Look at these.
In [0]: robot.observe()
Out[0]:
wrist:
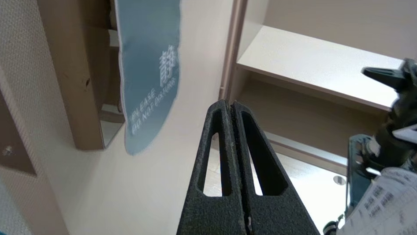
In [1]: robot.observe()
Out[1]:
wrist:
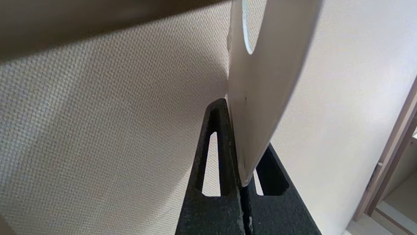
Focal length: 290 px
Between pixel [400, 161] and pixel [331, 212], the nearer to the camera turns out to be pixel [331, 212].
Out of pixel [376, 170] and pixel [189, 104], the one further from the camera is pixel [376, 170].
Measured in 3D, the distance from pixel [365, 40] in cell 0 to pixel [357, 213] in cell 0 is 114.9 cm.
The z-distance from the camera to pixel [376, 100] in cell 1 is 58.4 cm.
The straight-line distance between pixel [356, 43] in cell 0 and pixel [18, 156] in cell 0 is 155.4 cm.
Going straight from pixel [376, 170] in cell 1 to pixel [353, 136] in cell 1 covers 43.2 cm.
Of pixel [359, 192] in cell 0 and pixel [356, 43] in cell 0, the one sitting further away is pixel [356, 43] in cell 0.
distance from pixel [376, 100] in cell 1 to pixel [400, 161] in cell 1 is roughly 46.9 cm
